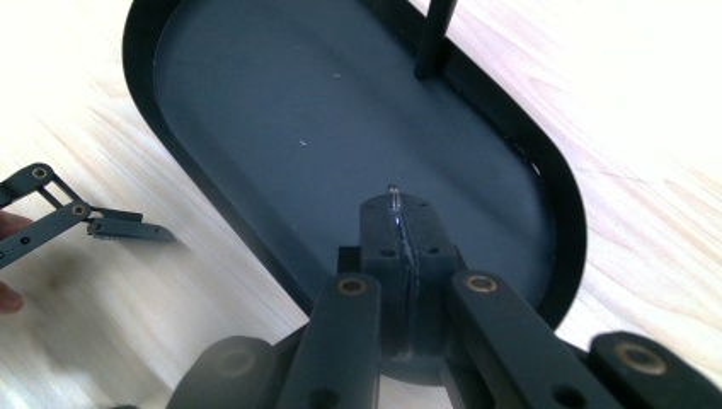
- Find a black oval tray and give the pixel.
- (256, 92)
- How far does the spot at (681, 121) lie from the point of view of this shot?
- 224 millimetres
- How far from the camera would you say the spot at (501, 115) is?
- 214 millimetres
